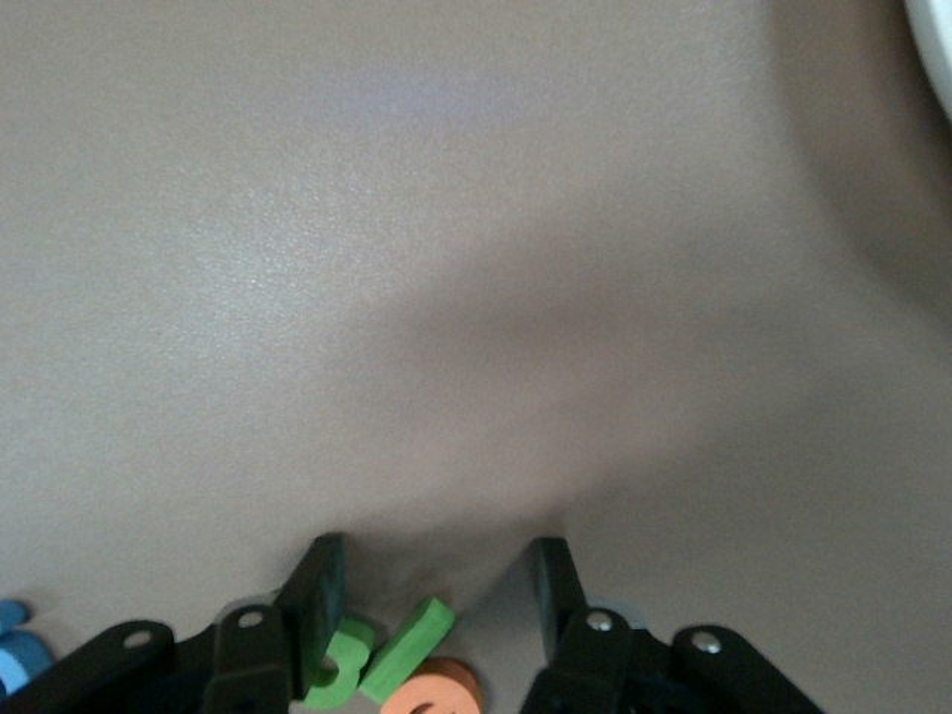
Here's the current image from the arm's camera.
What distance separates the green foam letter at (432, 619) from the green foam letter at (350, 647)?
2.3 cm

